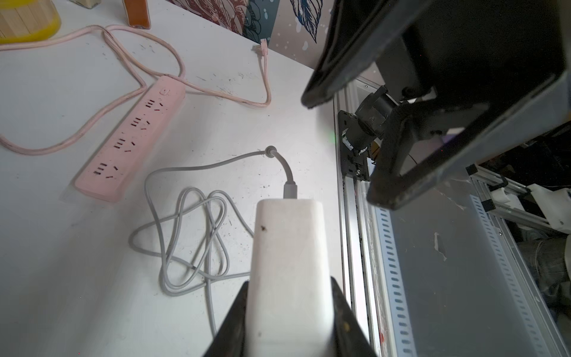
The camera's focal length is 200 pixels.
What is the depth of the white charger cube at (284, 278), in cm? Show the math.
Real size: about 2.9 cm
Edges: (250, 278), (330, 278)
Apparent size = 330 - 250 = 80 px
Depth = focal length * real size / apparent size = 200 * 2.9 / 80 = 7.2 cm
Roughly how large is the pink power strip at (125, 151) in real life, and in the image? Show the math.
Real size: about 22.8 cm
Edges: (92, 196), (178, 81)
Apparent size = sqrt((178 - 92)^2 + (196 - 81)^2) = 144 px
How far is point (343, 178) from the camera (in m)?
0.458
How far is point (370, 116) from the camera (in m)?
0.409
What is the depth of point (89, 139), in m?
0.303
